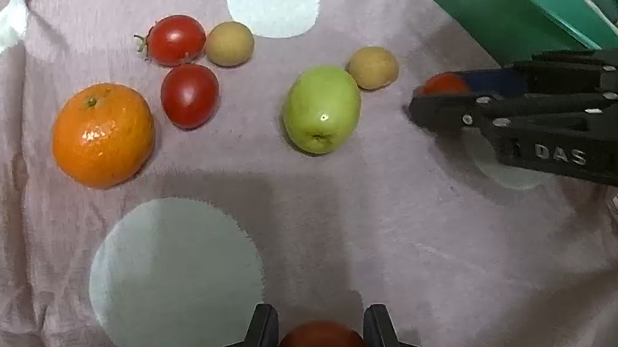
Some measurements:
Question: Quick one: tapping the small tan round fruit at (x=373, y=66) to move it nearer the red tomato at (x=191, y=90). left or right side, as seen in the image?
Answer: right

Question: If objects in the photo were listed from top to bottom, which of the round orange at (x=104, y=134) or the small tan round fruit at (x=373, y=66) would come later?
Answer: the round orange

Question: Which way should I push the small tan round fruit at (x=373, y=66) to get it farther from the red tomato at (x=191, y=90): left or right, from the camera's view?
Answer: right

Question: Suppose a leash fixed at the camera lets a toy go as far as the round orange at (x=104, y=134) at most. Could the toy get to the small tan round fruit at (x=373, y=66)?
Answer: no

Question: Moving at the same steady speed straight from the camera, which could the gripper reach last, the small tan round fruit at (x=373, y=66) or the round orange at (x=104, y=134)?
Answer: the small tan round fruit

